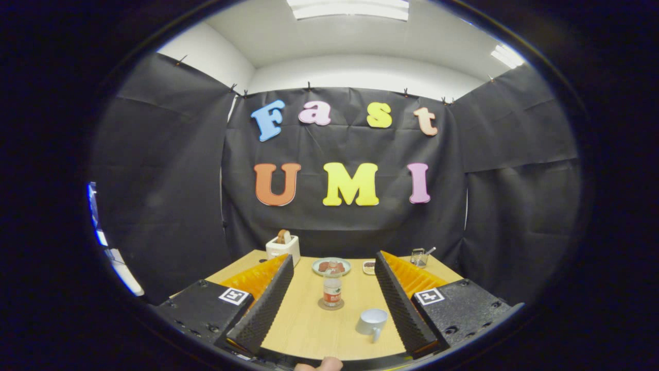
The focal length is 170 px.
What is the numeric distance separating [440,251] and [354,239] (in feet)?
2.299

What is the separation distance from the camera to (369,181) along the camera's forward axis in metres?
1.044

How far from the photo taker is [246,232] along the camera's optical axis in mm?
1000

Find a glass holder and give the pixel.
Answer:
(420, 256)

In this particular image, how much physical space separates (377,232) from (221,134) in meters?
1.342

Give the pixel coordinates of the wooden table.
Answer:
(309, 330)

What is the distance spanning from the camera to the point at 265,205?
39.52 inches

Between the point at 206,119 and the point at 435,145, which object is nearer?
the point at 206,119

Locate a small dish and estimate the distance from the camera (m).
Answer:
(368,267), 0.773 m

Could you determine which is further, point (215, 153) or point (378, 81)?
point (378, 81)

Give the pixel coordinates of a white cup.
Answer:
(371, 322)

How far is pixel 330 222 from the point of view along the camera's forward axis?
100.3cm

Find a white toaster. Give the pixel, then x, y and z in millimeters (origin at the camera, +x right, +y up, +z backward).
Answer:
(283, 247), at (-226, -285, -696)

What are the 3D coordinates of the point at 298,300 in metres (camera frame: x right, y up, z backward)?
(-0.130, -0.447, -0.480)

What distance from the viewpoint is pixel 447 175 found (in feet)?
3.475

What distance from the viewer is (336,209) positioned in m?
1.014

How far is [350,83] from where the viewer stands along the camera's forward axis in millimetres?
1147

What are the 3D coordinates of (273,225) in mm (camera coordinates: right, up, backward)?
(-383, -243, -990)

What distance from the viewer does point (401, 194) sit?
1036 millimetres

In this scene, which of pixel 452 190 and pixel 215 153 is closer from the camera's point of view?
pixel 215 153

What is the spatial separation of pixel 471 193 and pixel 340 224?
1.047 metres

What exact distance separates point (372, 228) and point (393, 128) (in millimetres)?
802

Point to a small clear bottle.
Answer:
(332, 288)
